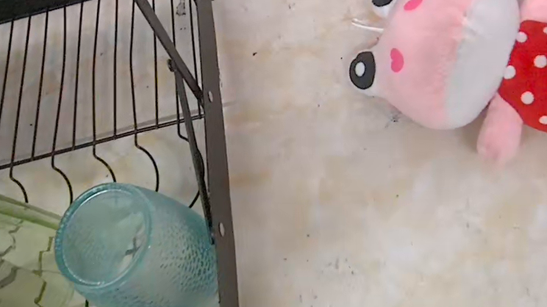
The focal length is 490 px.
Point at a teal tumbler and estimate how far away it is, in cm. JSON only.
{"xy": [134, 248], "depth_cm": 26.1}
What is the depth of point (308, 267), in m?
0.355
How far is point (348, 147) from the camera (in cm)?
39.2
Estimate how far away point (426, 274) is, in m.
0.340
